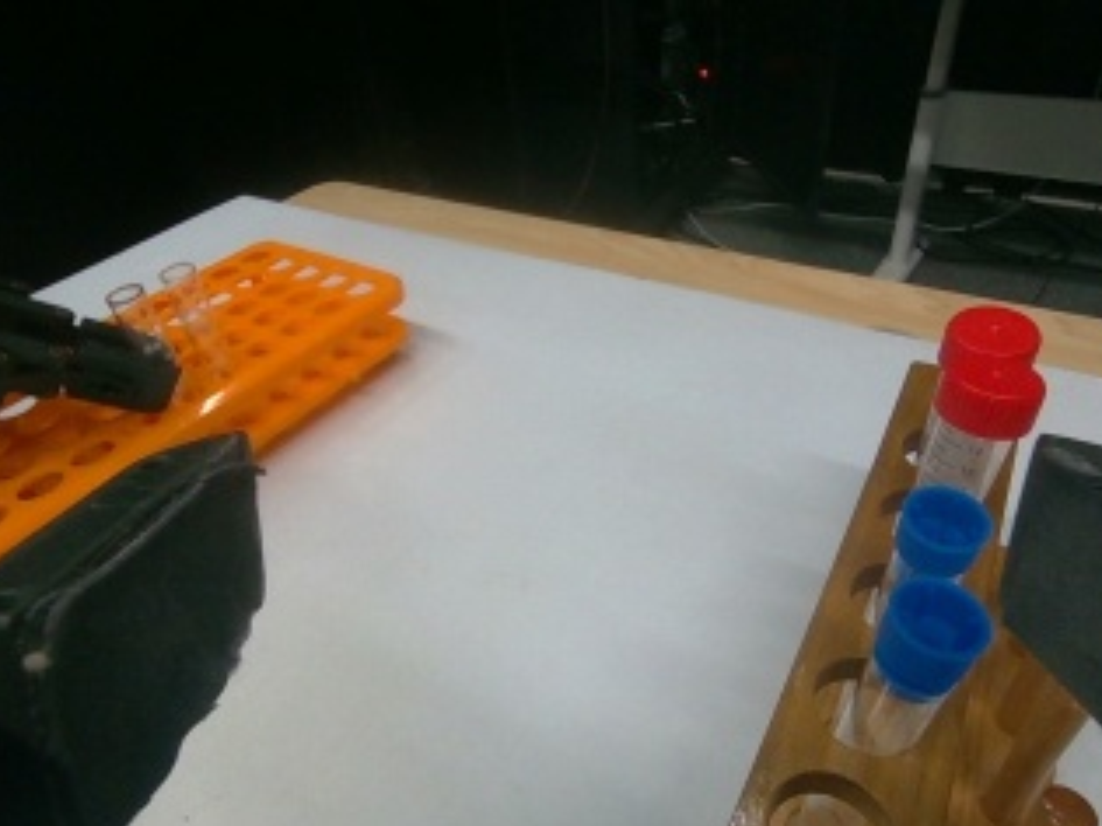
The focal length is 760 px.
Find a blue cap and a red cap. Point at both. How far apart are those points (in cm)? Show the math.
Blue cap: at (935, 621), depth ~ 12.9 cm
Red cap: at (988, 400), depth ~ 16.3 cm
Difference across the image ~ 4.8 cm
Depth difference = 16.3 - 12.9 = 3.4 cm
Straight-line distance = sqrt(difference across the image**2 + depth difference**2) = sqrt(4.8**2 + 3.4**2) = 5.9 cm
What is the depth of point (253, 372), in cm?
35.6
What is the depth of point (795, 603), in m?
0.282
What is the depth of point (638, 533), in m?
0.317
